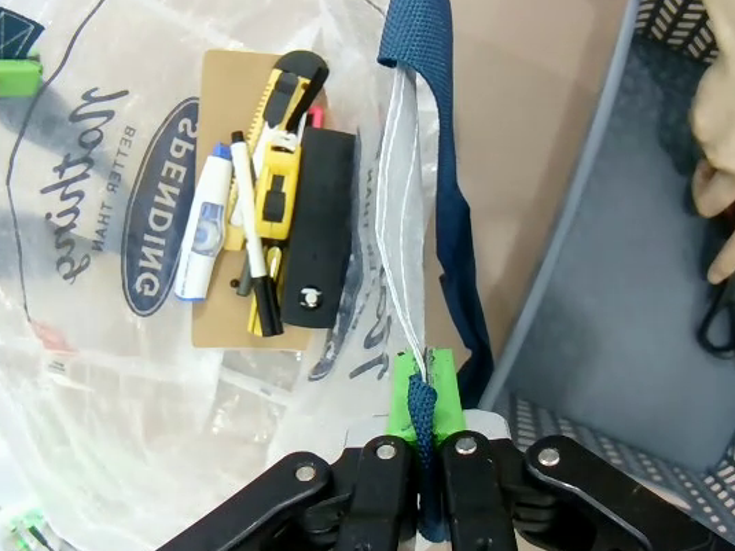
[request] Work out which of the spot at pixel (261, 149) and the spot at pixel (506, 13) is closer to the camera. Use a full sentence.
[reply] From the camera's viewpoint, the closer of the spot at pixel (261, 149) and the spot at pixel (506, 13) is the spot at pixel (261, 149).
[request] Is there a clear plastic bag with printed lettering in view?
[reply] Yes, there is a clear bag with lettering printed on it.
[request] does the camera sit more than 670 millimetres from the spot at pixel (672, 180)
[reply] no
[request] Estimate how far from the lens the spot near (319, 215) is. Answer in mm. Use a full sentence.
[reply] Seen from the camera, the spot near (319, 215) lies at a depth of 218 millimetres.
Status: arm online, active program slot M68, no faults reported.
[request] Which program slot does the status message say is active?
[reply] Slot M68
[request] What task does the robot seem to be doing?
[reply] It seems to be handling a clear bag of stationery by its dark blue strap, next to a grey basket.
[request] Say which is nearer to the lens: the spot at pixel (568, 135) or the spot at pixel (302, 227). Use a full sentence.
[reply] Out of the spot at pixel (568, 135) and the spot at pixel (302, 227), closest to the camera is the spot at pixel (302, 227).
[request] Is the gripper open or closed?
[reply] The gripper is closed on a dark blue strap.
